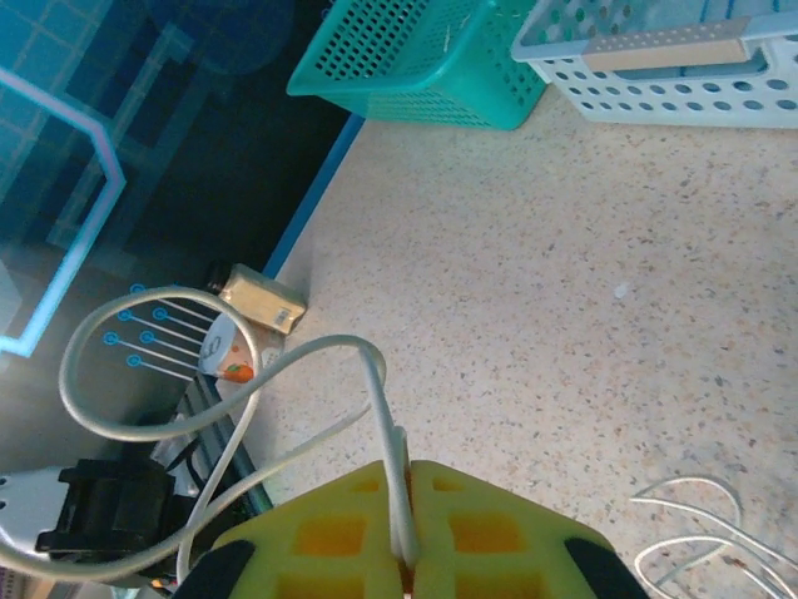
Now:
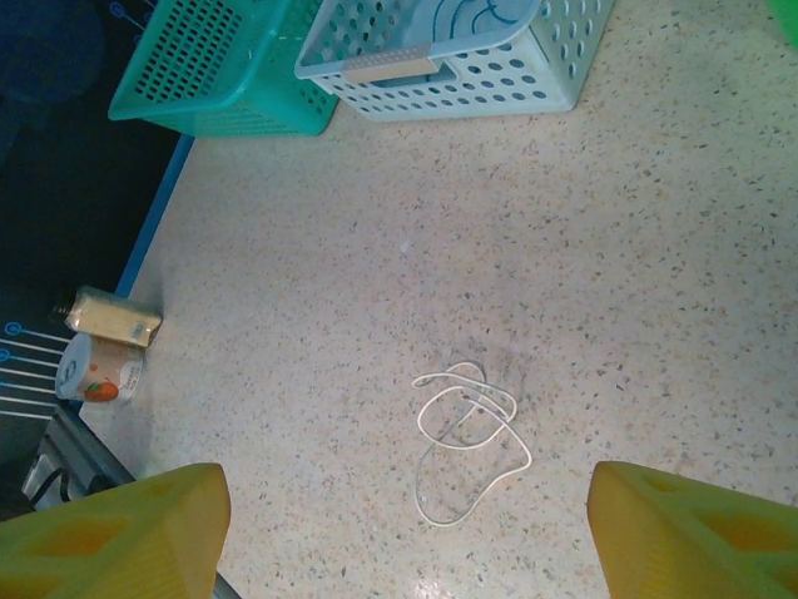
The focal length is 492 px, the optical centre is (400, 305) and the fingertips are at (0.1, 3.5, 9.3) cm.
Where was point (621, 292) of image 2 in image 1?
out of view
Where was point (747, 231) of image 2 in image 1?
out of view
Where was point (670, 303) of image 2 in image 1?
out of view
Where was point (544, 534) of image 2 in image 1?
out of view
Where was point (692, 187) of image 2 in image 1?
out of view
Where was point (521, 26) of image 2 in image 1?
out of view
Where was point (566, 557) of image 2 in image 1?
out of view
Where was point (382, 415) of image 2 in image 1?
[563, 508]
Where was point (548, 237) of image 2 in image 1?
out of view
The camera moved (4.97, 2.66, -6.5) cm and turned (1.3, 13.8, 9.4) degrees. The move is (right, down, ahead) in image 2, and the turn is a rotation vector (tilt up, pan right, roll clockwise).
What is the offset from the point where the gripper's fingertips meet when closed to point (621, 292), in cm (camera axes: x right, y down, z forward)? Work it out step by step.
Same point in image 1: out of view, so can't triangulate
Depth ≈ 25.6 cm
Right of the camera = (x - centre x) × depth / focal length = (621 - 400) × 25.6 / 492 = 11.5 cm
Down from the camera = (y - centre y) × depth / focal length = (292 - 305) × 25.6 / 492 = -0.7 cm
Offset = (right, down, depth) - fingertips = (11.5, -0.7, 25.6) - (0.1, 3.5, 9.3) = (11.4, -4.2, 16.3) cm
Would the fingertips close on that exact spot? no
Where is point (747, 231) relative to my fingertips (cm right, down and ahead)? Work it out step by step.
Same point in image 1: out of view, so can't triangulate
Depth ≈ 22.9 cm
Right of the camera ≈ 16.4 cm
Down from the camera ≈ -3.5 cm
Offset = (right, down, depth) - fingertips = (16.4, -3.5, 22.9) - (0.1, 3.5, 9.3) = (16.3, -7.0, 13.6) cm
Would the fingertips close on that exact spot? no
